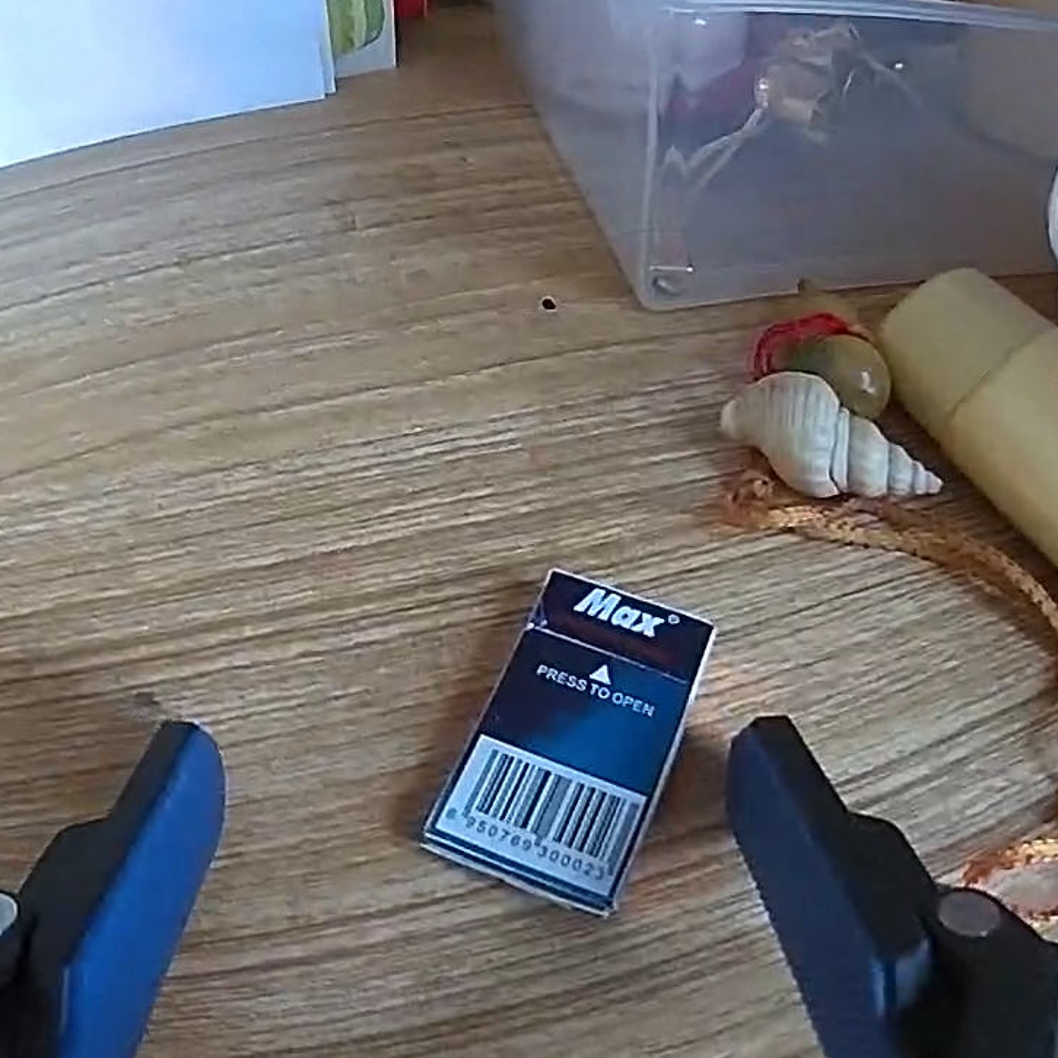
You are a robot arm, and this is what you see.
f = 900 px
Question: Which has more distance from the camera: the small blue Max box or the seashell located at [796, 422]? Return JSON.
Answer: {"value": "seashell"}

Question: check: width of the small blue Max box < 62 millimetres? Return JSON.
Answer: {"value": true}

